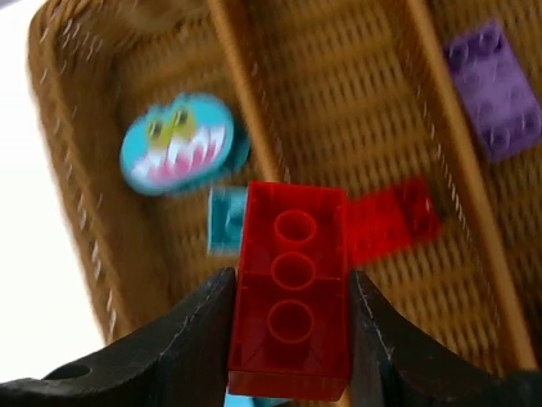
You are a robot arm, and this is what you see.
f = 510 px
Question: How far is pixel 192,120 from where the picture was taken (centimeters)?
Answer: 25.8 cm

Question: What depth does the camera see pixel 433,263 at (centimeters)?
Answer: 26.1 cm

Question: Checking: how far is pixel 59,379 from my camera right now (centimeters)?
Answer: 7.2 cm

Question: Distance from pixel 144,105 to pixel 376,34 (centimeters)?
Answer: 13.7 cm

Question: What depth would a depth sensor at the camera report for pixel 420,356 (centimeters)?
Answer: 8.2 cm

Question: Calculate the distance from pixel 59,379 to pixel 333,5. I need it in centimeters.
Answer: 25.2 cm

